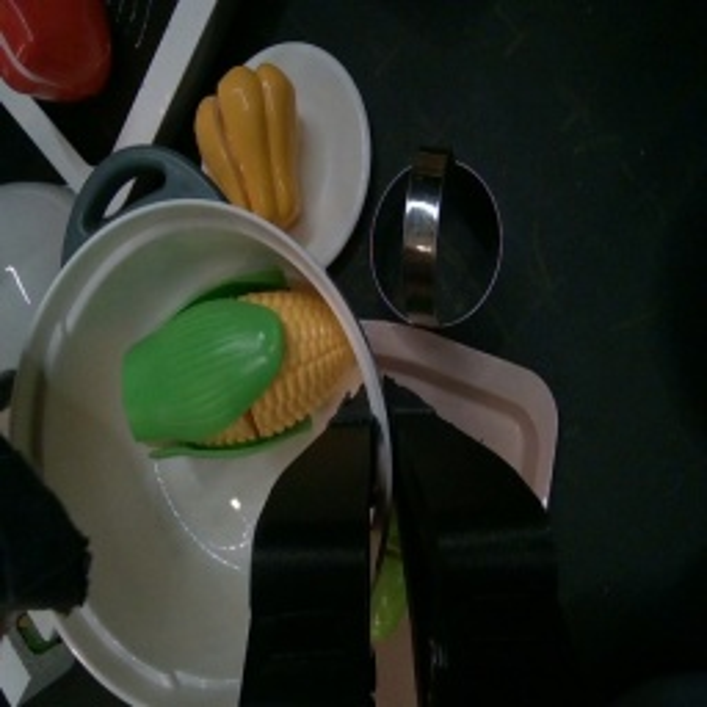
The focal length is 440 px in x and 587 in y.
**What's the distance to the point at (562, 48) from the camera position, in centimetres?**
21.5

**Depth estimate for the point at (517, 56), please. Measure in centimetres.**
22.0

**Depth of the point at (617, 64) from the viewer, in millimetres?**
208

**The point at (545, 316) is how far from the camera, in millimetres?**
215

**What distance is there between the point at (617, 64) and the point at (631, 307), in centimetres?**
8.9

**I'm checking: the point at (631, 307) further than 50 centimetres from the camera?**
No.

